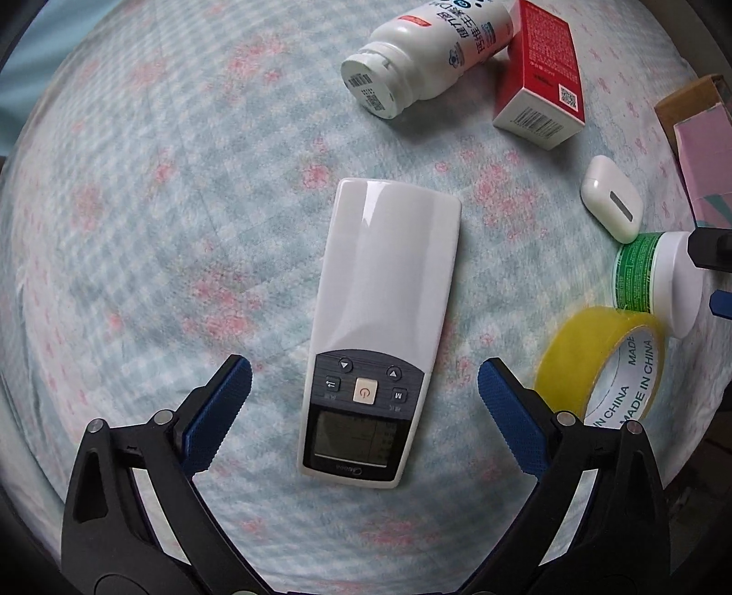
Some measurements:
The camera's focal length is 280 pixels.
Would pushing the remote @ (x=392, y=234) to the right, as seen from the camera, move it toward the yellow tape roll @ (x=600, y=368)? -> yes
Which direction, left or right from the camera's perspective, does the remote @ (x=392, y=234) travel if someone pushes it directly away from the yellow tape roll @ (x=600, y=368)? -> left
